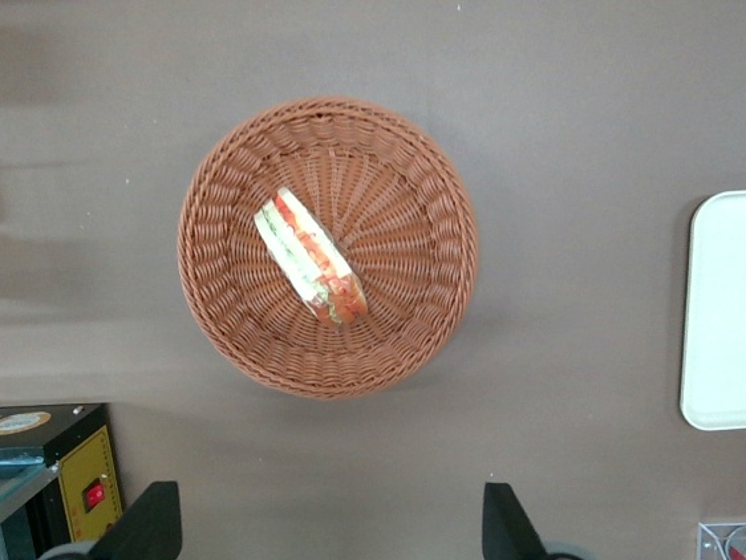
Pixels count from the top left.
**Next, the distance between the basket at pixel (397, 224) and the sandwich at pixel (308, 255).
A) 4.7 inches
B) 10.4 inches**
A) 4.7 inches

**How wide is the sandwich at pixel (308, 255), for grasping purposes?
A) 1.1 inches
B) 0.6 inches
C) 2.1 inches**
C) 2.1 inches

**Tell me the distance between the camera and the tray at pixel (742, 305).
A) 22.1 inches
B) 10.2 inches**
A) 22.1 inches

**Compare the depth of the basket at pixel (397, 224) and the sandwich at pixel (308, 255); which is closer to the camera?
A) the sandwich
B) the basket**
A) the sandwich

